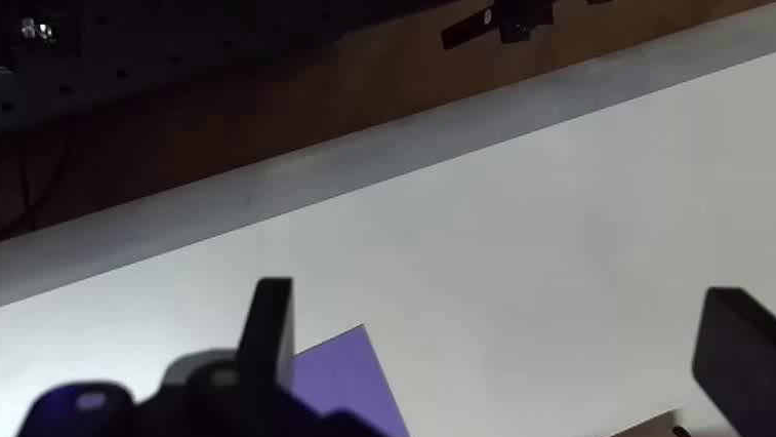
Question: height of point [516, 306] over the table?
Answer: 0.0 cm

